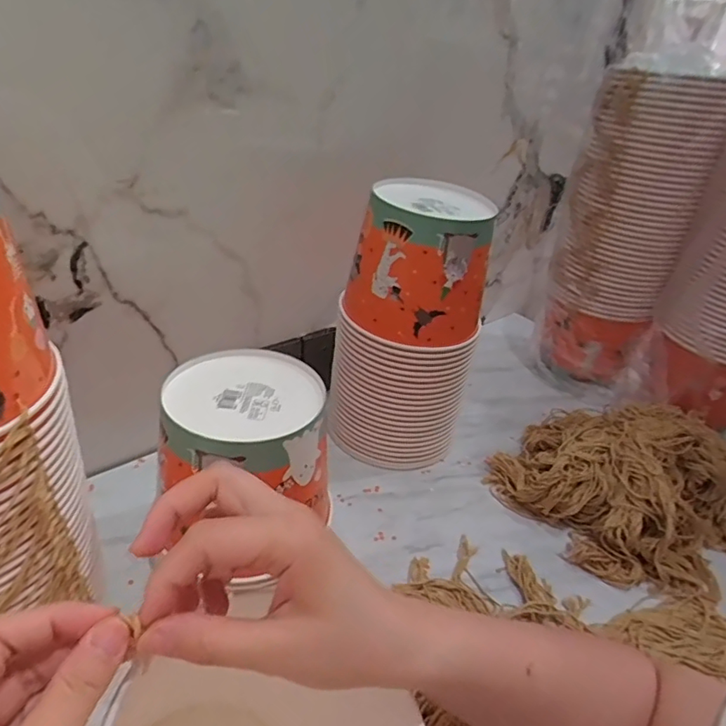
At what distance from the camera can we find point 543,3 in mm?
799

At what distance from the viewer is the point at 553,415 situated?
71.8 centimetres

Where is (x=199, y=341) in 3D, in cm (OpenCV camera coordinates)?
(-18.0, -2.4, 59.7)

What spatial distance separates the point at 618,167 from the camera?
27.40 inches

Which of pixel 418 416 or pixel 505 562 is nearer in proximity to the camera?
pixel 505 562

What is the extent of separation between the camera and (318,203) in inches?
24.30

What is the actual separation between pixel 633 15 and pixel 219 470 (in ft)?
3.90

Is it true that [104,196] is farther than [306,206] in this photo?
No

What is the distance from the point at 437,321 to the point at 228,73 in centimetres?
30.4

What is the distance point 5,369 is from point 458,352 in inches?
15.91

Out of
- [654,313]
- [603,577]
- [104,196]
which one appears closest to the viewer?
[104,196]

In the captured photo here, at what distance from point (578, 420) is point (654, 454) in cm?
10.0

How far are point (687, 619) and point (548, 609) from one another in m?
0.14

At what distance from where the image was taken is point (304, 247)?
0.65 meters

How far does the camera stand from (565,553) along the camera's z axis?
567mm

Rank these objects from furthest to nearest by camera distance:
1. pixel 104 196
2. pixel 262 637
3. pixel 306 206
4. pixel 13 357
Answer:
pixel 306 206, pixel 104 196, pixel 13 357, pixel 262 637

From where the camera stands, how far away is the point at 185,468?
1.342ft

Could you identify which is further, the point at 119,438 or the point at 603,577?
the point at 119,438

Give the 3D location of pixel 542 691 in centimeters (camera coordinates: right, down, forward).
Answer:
(10.2, 18.7, 30.9)

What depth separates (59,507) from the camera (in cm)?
36.7

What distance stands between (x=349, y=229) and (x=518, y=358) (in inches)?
16.73

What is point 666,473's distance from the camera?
0.59 meters

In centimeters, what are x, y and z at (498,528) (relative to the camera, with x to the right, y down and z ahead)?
(14.7, 17.8, 58.6)
